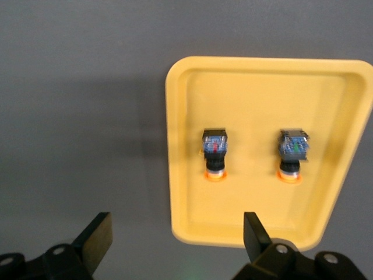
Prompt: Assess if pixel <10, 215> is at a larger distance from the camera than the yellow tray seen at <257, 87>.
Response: Yes

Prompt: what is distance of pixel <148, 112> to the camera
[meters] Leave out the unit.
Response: 0.345

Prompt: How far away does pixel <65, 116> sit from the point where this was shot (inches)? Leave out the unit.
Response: 14.2

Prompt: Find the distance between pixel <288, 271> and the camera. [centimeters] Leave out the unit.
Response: 9.2

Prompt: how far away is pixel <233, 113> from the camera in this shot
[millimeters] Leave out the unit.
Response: 333

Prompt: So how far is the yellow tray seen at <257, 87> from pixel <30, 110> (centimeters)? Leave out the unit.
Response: 35.5

